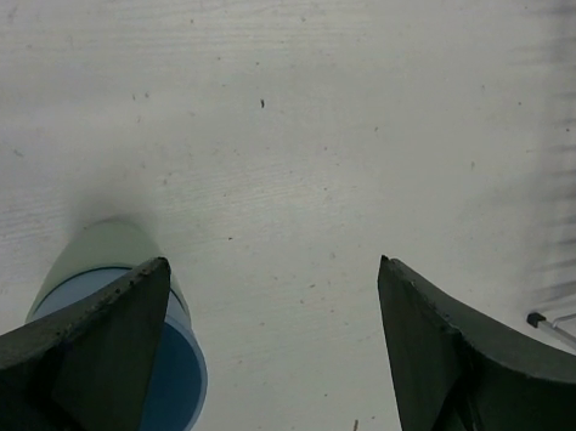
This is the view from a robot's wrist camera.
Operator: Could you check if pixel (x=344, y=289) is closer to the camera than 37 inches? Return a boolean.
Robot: true
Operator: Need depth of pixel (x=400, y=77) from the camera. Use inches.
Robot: 14.1
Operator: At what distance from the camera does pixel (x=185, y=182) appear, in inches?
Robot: 13.0
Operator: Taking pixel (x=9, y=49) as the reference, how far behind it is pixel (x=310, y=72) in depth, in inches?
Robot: 2.4
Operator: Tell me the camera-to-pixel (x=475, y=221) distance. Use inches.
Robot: 16.6
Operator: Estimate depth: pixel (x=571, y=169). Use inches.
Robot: 17.4
